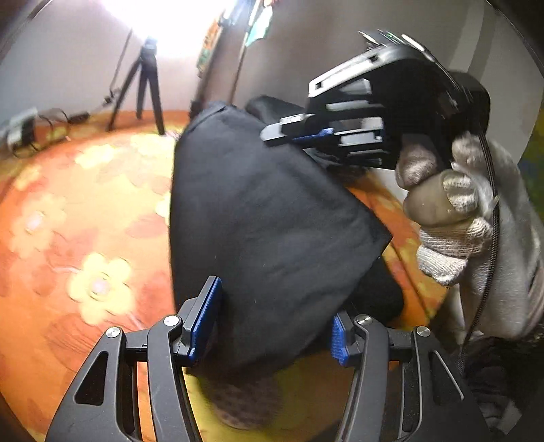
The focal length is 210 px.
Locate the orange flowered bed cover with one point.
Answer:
(78, 218)

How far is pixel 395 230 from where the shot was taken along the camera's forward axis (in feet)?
1.29

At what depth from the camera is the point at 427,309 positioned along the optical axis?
25.0 centimetres

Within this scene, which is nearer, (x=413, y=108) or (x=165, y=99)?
(x=413, y=108)

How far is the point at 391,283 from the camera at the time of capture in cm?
22.8

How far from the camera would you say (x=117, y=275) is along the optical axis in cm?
14.6

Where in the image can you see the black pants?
(265,220)

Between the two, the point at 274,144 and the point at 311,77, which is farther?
the point at 311,77

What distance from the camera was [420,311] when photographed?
0.791 ft

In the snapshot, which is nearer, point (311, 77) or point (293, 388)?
point (293, 388)

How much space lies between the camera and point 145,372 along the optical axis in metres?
0.10

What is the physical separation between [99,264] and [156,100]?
1.020ft

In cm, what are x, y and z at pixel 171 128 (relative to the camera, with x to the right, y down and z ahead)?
(-20.2, -20.3, 37.4)

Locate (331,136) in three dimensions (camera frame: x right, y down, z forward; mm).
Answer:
(54, -75, 159)

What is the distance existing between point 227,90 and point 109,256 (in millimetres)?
518

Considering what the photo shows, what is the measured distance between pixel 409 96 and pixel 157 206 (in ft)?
0.85

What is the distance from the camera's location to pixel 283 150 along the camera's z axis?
0.504ft

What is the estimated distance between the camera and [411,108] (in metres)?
0.09

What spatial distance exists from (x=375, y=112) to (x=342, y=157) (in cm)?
7.7

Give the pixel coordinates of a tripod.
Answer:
[142,91]
